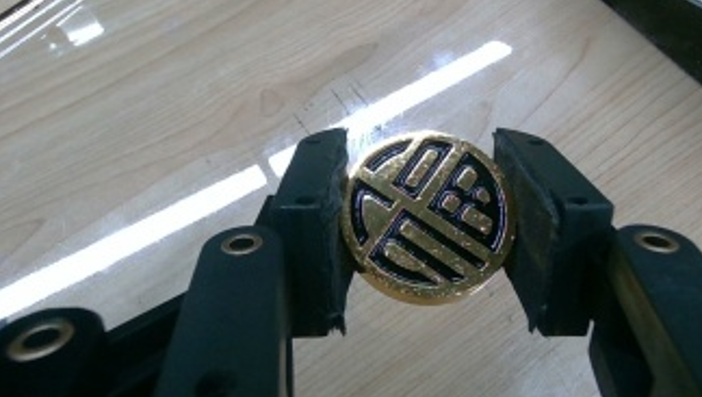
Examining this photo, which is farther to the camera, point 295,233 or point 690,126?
point 690,126

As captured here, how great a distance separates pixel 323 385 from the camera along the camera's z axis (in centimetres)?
16.6

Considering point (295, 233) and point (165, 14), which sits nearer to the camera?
point (295, 233)

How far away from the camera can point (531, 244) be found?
0.280 ft

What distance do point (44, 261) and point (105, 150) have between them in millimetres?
50

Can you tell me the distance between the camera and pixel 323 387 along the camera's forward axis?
16.6cm

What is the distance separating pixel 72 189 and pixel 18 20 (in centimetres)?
10.8

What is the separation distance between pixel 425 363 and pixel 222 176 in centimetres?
11.1

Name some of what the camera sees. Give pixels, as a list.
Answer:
- clear lid [200, 53]

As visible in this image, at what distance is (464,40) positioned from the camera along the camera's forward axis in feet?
0.73

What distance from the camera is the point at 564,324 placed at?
83 mm

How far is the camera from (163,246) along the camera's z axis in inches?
7.51

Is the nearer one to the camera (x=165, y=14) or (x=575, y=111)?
(x=575, y=111)

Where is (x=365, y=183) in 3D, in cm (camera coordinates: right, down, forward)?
(0.3, -0.3, 9.5)

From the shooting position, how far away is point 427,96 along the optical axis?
21.1 cm

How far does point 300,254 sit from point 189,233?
124mm

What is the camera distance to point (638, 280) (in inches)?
2.50

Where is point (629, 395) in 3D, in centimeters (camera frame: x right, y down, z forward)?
(4.1, 2.9, 6.6)
